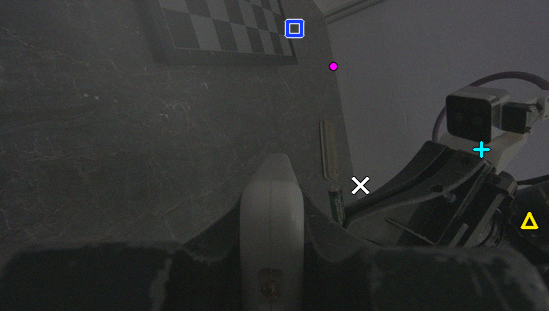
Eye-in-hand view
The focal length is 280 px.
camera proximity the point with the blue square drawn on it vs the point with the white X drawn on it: the point with the blue square drawn on it
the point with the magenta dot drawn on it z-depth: 0.818 metres
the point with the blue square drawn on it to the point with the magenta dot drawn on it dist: 0.260 metres
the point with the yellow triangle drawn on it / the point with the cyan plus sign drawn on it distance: 0.075 metres
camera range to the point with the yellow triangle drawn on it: 0.239 metres
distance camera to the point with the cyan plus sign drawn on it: 0.234 metres
